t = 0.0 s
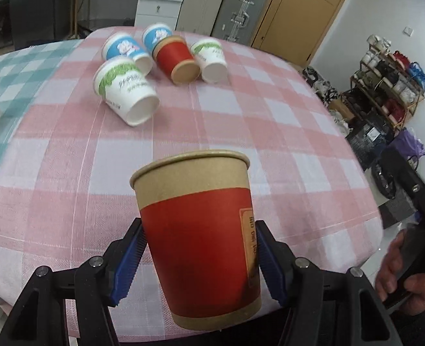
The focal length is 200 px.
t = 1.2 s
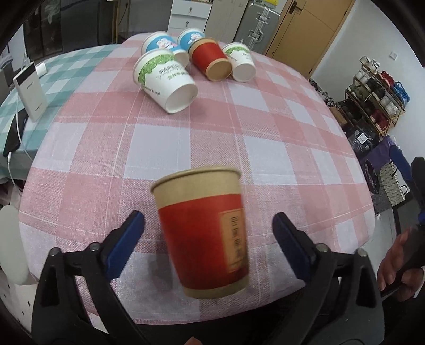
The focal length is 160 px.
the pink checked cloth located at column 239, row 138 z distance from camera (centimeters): 23.0
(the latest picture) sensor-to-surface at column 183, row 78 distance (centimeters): 18.4
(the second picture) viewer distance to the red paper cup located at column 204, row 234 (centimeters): 8.9
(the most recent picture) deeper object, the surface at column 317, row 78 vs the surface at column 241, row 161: surface at column 317, row 78
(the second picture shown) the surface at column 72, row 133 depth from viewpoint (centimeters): 16.4
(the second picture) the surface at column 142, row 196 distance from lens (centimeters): 15.5
